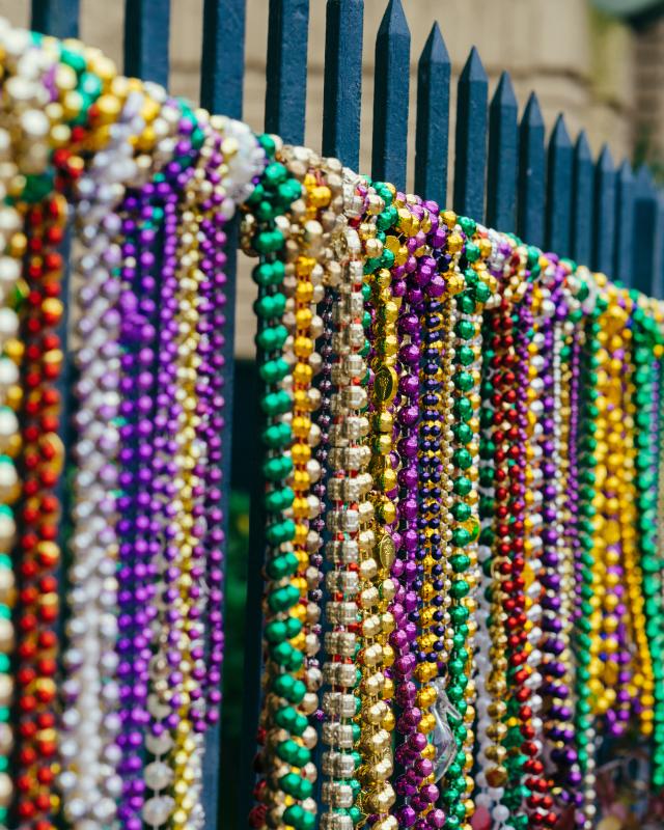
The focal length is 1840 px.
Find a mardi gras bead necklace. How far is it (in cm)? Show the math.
Location: (631, 544)
Edges: (625, 292), (643, 734)
Span in the image = √((643 − 625)² + (734 − 292)²) = 442 px
Real span ≈ 41.3 cm
Distance from the camera = focal length × real span ÷ span in the image = 1840 × 41.3 ÷ 442 = 171.9 cm
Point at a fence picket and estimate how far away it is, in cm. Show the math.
Location: (432, 118)
Edges: (432, 197), (434, 23)
Span in the image = √((434 − 432)² + (197 − 23)²) = 174 px
Real span ≈ 13.5 cm
Distance from the camera = focal length × real span ÷ span in the image = 1840 × 13.5 ÷ 174 = 142.8 cm
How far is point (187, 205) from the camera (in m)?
1.146
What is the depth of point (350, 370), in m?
1.229
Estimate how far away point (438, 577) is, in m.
1.344
